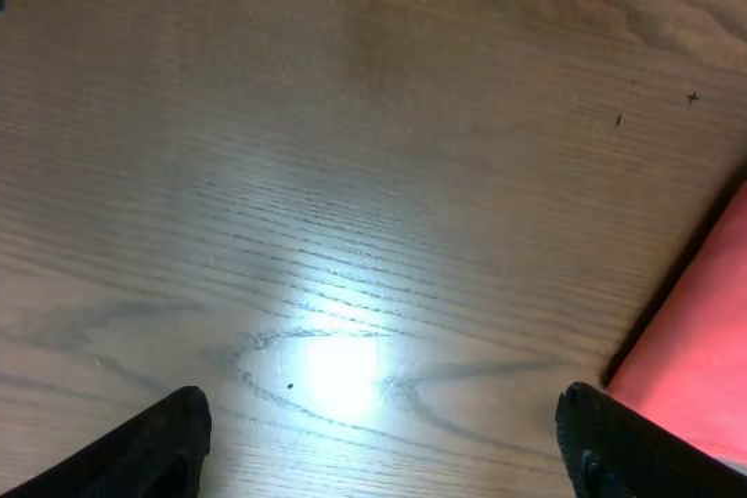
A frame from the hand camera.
<question>Should the hand be moved left or right to match up with the red fabric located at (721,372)?</question>
<answer>right</answer>
<question>What is the forward (approach-axis) distance from the jaw tips to the red fabric in centimeters?</question>
<answer>12.6</answer>
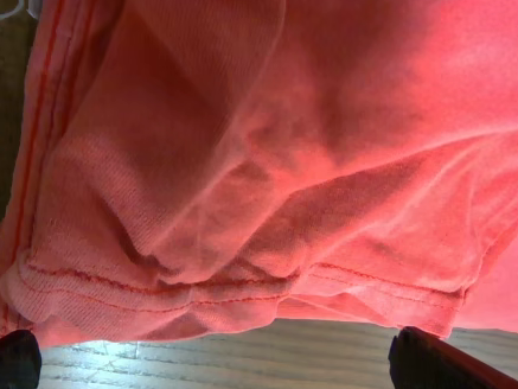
<question>Should the hand be moved left or right to match up with the red fabric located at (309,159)?</question>
<answer>right</answer>
<question>What is the forward (approach-axis) distance from the jaw tips to the red fabric in centimeters?</question>
<answer>4.7</answer>
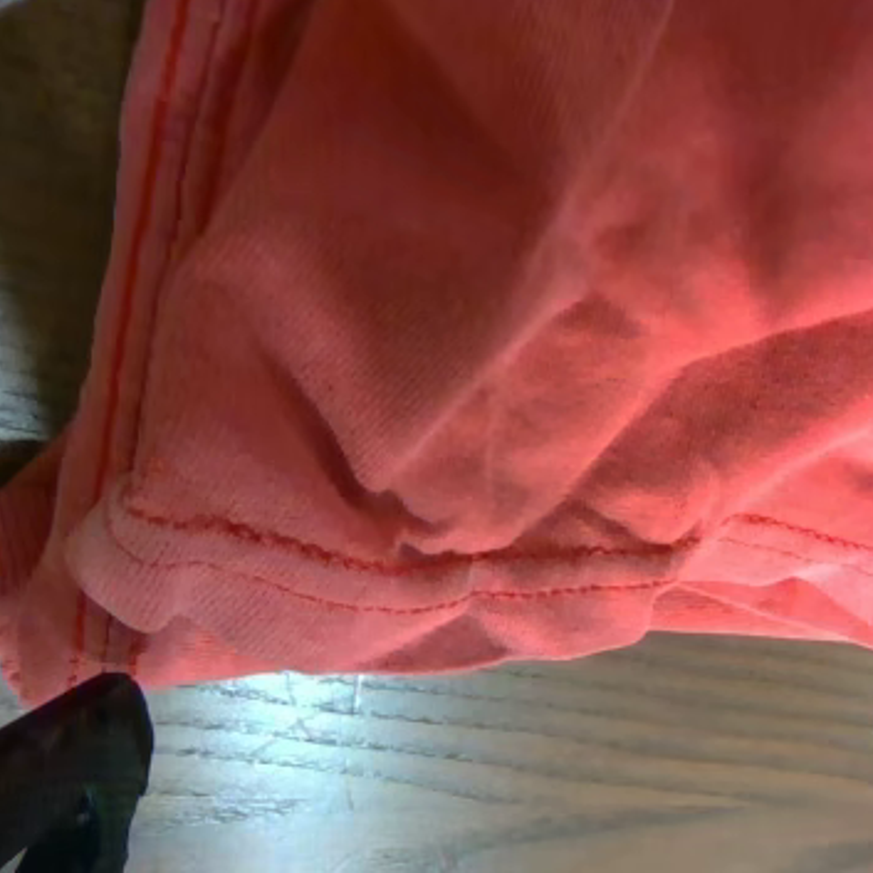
<question>Should the hand be moved left or right to match up with the red fabric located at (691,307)?</question>
<answer>right</answer>
<question>What is the forward (approach-axis) distance from the jaw tips to the red fabric in centimeters?</question>
<answer>4.6</answer>
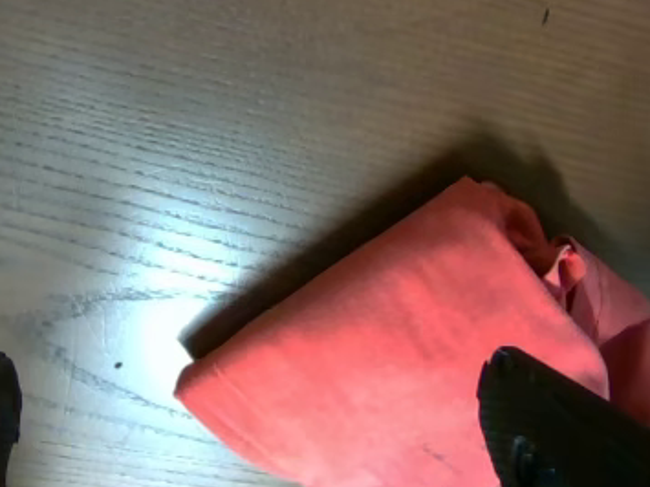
<question>Should the hand be moved left or right to match up with the red cloth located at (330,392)?</question>
<answer>right</answer>
<question>What is the forward (approach-axis) distance from the jaw tips to the red cloth in centimeters?</question>
<answer>11.3</answer>
